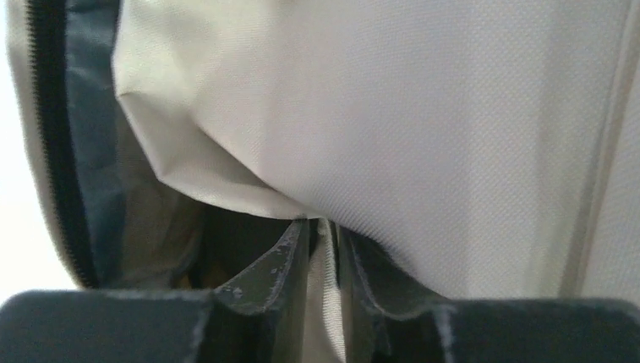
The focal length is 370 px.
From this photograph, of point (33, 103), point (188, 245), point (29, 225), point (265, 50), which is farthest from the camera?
point (29, 225)

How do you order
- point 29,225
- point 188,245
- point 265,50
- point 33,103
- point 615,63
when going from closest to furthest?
point 615,63 → point 33,103 → point 265,50 → point 188,245 → point 29,225

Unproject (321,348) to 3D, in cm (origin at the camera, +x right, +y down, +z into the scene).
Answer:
(0.1, 6.4, 13.9)

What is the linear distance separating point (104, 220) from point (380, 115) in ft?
0.36

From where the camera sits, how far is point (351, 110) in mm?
119

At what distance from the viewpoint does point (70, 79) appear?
127 millimetres

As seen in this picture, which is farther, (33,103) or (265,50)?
(265,50)

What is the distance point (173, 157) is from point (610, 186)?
5.84 inches

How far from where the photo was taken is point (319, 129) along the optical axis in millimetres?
127

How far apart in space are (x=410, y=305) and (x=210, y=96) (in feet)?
0.39

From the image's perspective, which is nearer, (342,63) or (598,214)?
(598,214)

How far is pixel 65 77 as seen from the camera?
0.400 ft

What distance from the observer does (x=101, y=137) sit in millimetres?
141

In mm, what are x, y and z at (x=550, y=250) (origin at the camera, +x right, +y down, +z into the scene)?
(65, 19, 100)

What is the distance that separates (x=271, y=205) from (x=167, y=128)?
5.6 centimetres

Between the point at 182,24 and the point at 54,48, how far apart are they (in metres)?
0.05

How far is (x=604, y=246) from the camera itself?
0.09 metres

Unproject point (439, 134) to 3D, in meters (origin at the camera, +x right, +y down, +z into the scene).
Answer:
(0.035, -0.014, 0.105)

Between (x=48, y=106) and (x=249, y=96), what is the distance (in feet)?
0.21

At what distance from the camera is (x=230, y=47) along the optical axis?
0.14 metres

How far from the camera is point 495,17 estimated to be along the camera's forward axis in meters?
0.10

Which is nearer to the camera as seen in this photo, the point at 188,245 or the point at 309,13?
the point at 309,13

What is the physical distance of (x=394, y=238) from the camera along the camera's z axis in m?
0.11
